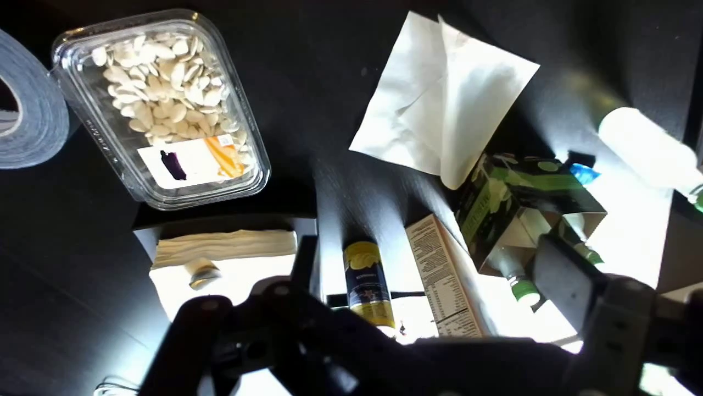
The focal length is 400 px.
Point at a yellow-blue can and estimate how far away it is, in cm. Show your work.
Pixel: (366, 278)
Opposite edges: (347, 289), (385, 282)
Span in pixels = sqrt((385 - 347)**2 + (289 - 282)**2) = 39 px
True span ~ 5.1 cm
Distance from the camera = focal length * true span / span in pixels = 400 * 5.1 / 39 = 52.3 cm
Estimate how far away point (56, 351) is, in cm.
66.7
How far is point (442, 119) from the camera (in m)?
0.427
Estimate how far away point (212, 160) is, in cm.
39.5
